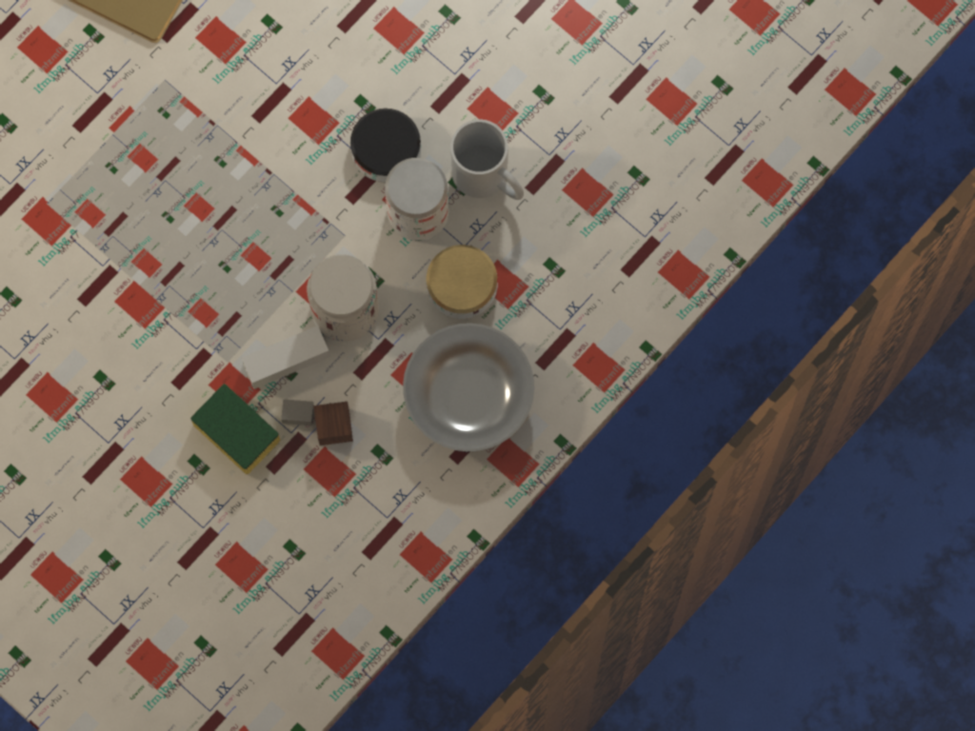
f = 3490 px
* **width across the can at [384, 142] (meters):** 0.09
* **width across the jar at [343, 297] (meters):** 0.08
* **true width of the bowl at [468, 386] (meters):** 0.15
